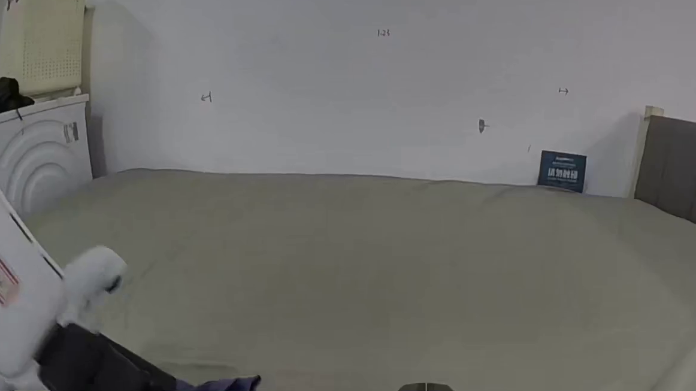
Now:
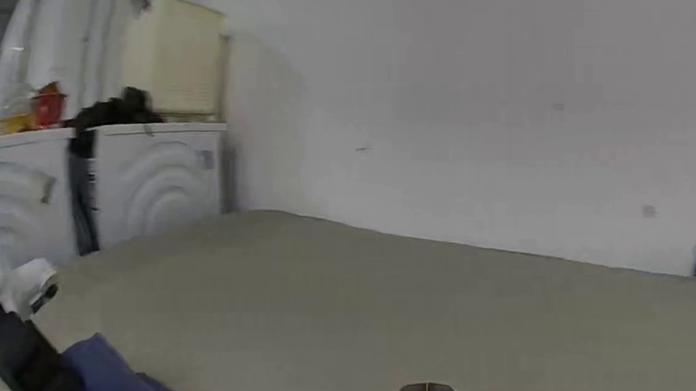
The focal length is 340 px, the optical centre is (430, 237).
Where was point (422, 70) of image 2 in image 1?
[256, 14]
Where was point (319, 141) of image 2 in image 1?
[171, 95]
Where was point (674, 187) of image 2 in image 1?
[510, 101]
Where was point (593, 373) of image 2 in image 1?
[354, 267]
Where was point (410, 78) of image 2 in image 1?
[246, 23]
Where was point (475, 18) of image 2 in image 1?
out of view
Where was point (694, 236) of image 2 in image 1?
[538, 148]
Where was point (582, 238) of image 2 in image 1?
[417, 157]
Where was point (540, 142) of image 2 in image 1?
[368, 68]
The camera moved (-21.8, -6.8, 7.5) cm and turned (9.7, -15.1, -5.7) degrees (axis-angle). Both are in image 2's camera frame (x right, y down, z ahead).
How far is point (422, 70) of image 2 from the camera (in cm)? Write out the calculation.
Same point in image 1: (256, 14)
Lens distortion: too large to triangulate
Estimated depth ≈ 102.2 cm
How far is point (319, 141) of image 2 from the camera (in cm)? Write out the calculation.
Same point in image 1: (171, 95)
Lens distortion: too large to triangulate
Estimated depth ≈ 117.0 cm
